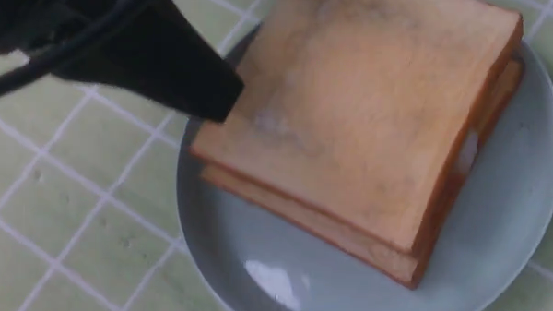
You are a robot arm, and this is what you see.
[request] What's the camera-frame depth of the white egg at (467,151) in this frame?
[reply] 36.4 centimetres
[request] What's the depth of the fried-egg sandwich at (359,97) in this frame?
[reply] 37.1 centimetres
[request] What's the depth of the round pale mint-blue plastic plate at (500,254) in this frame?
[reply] 36.6 centimetres
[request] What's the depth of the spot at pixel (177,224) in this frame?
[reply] 42.9 centimetres
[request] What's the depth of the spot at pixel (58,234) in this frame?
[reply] 44.7 centimetres
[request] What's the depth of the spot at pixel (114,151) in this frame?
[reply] 45.6 centimetres
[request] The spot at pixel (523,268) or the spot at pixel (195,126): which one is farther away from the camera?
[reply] the spot at pixel (195,126)
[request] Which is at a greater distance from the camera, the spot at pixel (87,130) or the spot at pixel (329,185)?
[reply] the spot at pixel (87,130)
